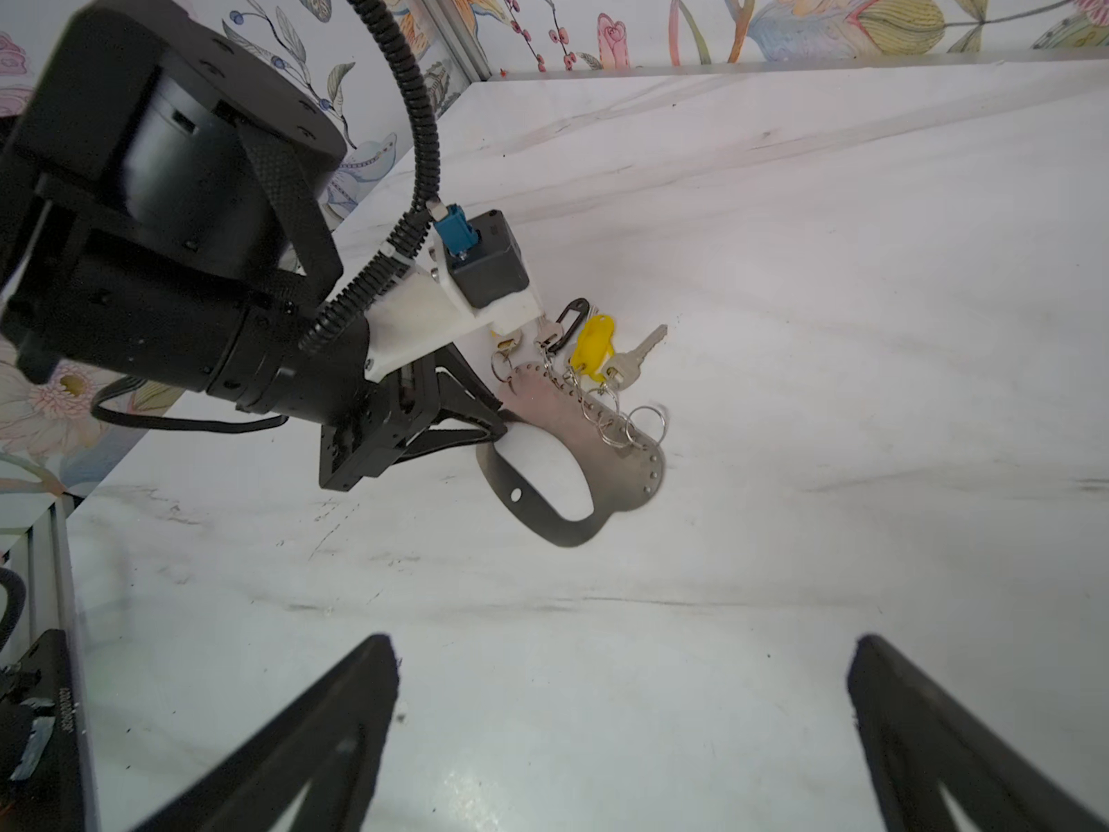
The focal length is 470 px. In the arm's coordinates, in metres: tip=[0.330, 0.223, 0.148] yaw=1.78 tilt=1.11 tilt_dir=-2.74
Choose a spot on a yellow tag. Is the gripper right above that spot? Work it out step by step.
Yellow tag: at (592, 353)
Spot straight below the gripper: (730, 698)
Offset right in the picture ≈ -0.066 m
Offset up in the picture ≈ 0.191 m
Picture right, in the arm's axes = (cos(yaw), sin(yaw)) = (cos(1.78), sin(1.78)) = (-0.208, 0.978)
Picture up, in the arm's axes = (-sin(yaw), cos(yaw)) = (-0.978, -0.208)
Move = offset right · picture right + offset up · picture up = -0.066 · (-0.208, 0.978) + 0.191 · (-0.978, -0.208) = (-0.173, -0.104) m
New position = tip + move = (0.330, 0.223) + (-0.173, -0.104) = (0.157, 0.119) m
Length of the move = √((-0.173)² + (-0.104)²) = 0.202 m
Lined up (within 0.02 m)? 0.202 ≥ 0.02, so no
